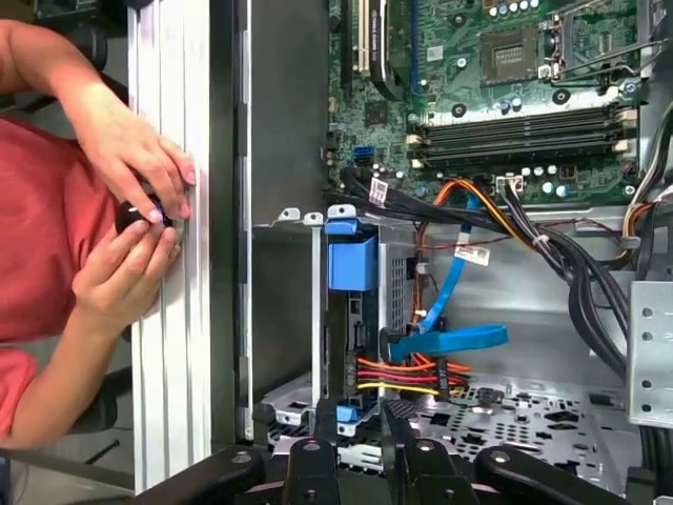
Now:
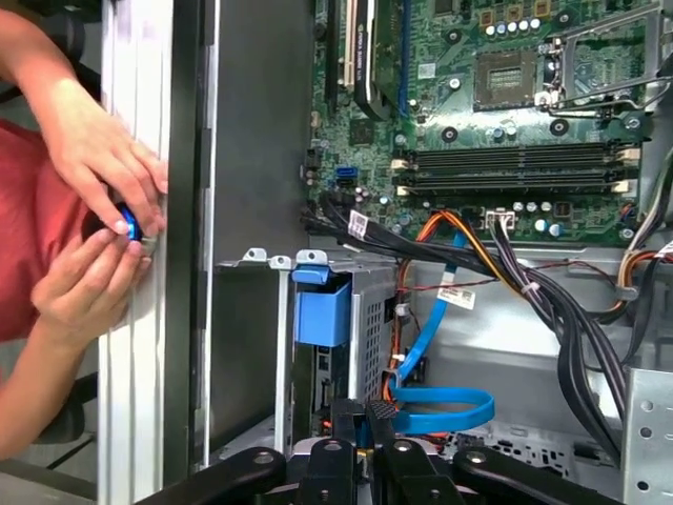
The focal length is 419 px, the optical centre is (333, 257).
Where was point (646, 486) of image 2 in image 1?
[649, 384]
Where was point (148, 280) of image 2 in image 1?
[177, 267]
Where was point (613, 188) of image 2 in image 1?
[614, 147]
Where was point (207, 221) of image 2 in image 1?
[245, 186]
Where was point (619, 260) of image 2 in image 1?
[623, 215]
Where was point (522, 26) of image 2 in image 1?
[522, 6]
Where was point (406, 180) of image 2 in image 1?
[420, 154]
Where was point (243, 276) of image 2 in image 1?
[277, 244]
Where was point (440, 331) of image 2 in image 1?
[457, 294]
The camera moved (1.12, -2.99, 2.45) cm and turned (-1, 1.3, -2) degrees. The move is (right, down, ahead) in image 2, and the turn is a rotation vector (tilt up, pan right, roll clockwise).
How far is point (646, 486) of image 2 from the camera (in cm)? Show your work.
Match in image 1: (649, 384)
Lens distortion: small
With the camera's turn undone = (649, 384) rotated by (1, -1.3, 2) degrees = (628, 385)
Disparity in y = 385 - 486 = -101 px
Pixels from centre = 385 - 257 = 128 px
Depth = (focal length · move down - pixels from centre · move ahead) / disparity = (419 · (-2.99) - 128 · 2.45) / (-101) = (-1252.81 - 313.6) / (-101) = -1566.41 / (-101) = 15.5 cm
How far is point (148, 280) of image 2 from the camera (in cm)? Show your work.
Match in image 1: (177, 267)
Lens distortion: small
With the camera's turn undone = (177, 267) rotated by (1, -1.3, 2) degrees = (166, 254)
Disparity in y = 254 - 280 = -26 px
Pixels from centre = 254 - 257 = -3 px
Depth = (focal length · move down - pixels from centre · move ahead) / disparity = (419 · (-2.99) - (-3) · 2.45) / (-26) = (-1252.81 - (-7.35)) / (-26) = -1245.46 / (-26) = 47.9 cm
